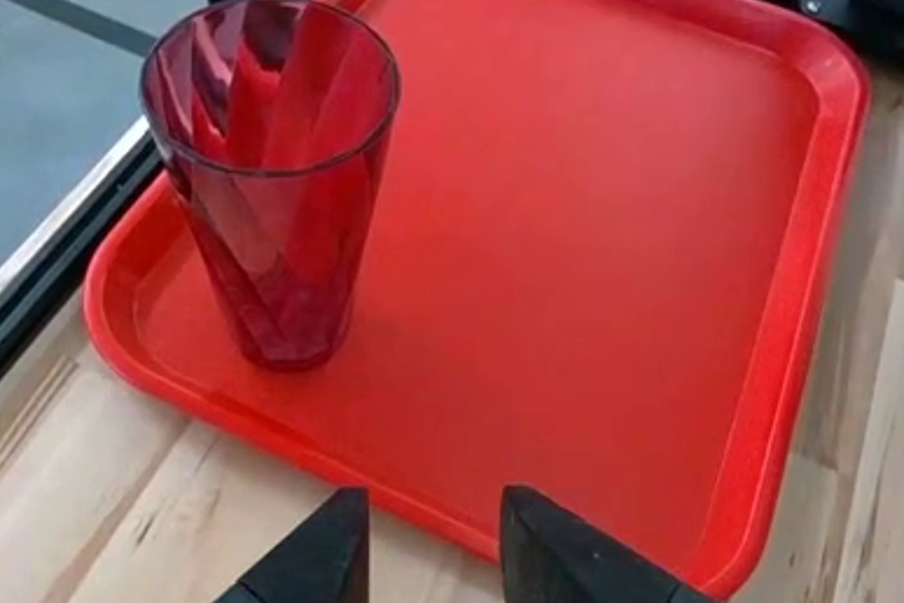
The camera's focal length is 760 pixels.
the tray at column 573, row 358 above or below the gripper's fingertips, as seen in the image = above
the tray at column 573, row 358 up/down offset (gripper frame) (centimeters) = down: 6.6
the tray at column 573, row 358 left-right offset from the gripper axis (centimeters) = right: 9.5
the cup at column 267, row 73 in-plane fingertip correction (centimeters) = left: 5.4 / up: 7.2
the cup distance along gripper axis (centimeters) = 22.9
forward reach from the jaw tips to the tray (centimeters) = 29.0
